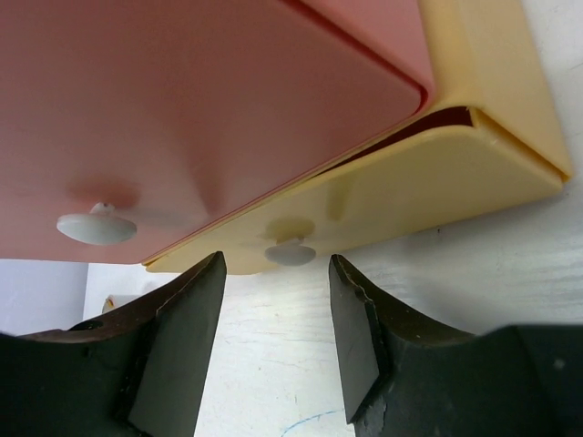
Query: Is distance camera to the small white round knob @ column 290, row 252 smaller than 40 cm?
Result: yep
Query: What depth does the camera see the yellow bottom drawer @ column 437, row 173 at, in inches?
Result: Roughly 3.4 in.
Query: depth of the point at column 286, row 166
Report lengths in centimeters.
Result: I'd say 8.2 cm.
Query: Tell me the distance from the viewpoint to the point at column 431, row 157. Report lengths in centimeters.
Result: I'd say 7.8 cm.
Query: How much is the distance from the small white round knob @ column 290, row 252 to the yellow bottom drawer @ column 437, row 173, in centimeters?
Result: Just about 7.5 cm.
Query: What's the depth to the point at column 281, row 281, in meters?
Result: I'd say 0.218 m.
